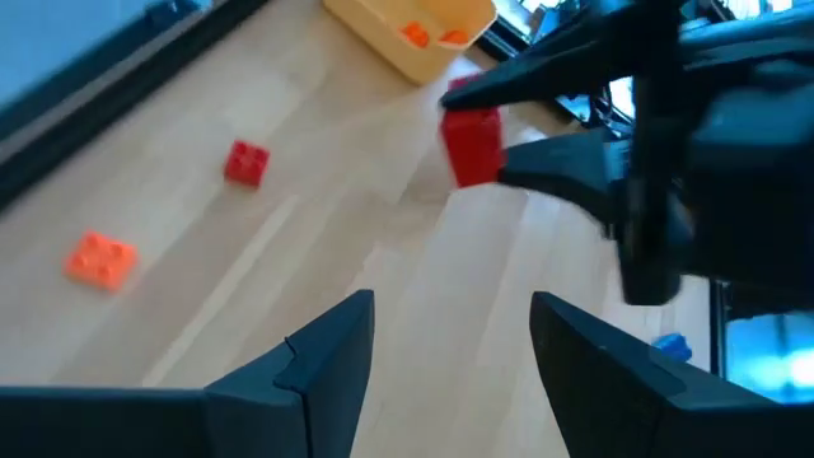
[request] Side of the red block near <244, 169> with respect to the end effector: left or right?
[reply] The answer is left.
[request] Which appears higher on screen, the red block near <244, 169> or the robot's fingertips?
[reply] In the image, the red block near <244, 169> appears higher than the robot's fingertips.
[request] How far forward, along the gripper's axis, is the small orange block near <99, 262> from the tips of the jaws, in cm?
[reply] 17.2 centimeters or so.
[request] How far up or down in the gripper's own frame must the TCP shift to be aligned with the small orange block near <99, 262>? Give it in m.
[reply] It's 0.065 meters down in the gripper's frame.
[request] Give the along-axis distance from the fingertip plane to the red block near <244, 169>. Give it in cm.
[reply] Roughly 26.8 centimeters ahead of the tips.
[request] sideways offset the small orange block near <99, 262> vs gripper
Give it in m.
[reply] It comes to 0.235 meters left.
